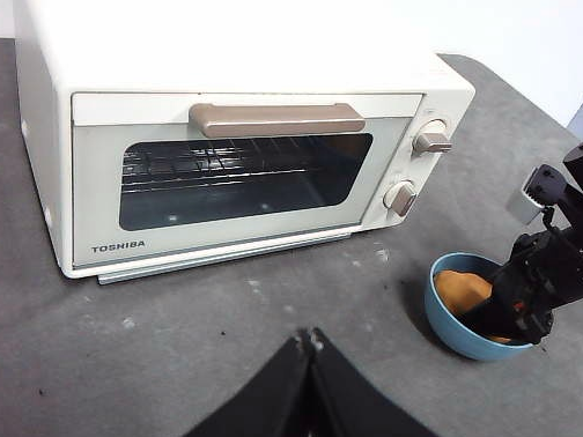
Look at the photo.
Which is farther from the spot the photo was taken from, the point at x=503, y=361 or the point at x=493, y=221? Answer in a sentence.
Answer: Of the pair the point at x=503, y=361 and the point at x=493, y=221, the one farther out is the point at x=493, y=221.
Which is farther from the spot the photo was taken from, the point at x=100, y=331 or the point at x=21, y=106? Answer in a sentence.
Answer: Of the pair the point at x=100, y=331 and the point at x=21, y=106, the one farther out is the point at x=21, y=106.
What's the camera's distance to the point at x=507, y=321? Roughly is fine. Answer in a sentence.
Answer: In this image, the depth of the point at x=507, y=321 is roughly 19 in.
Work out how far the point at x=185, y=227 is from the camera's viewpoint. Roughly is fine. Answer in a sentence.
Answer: The estimated depth of the point at x=185, y=227 from the camera is 18 in.
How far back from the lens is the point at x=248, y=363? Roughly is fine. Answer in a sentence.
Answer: The point at x=248, y=363 has a depth from the camera of 18 in.
